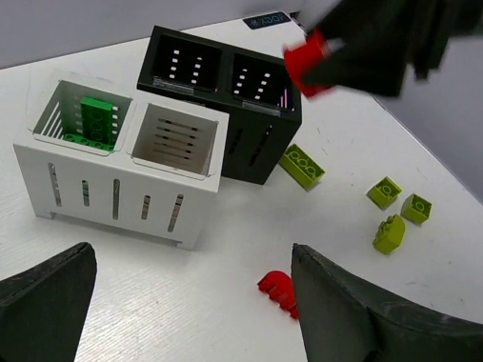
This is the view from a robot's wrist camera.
the white container at (153, 187)_width: 18.7 centimetres.
the black container at (243, 83) depth from viewpoint: 49.8 centimetres.
real distance the white container at (153, 187) to the dark green lego at (385, 192): 36.9 centimetres.
nearer the camera, the white container at (153, 187) or the red lego at (276, 283): The white container.
the dark green lego at (385, 192) distance from lens: 54.9 centimetres.
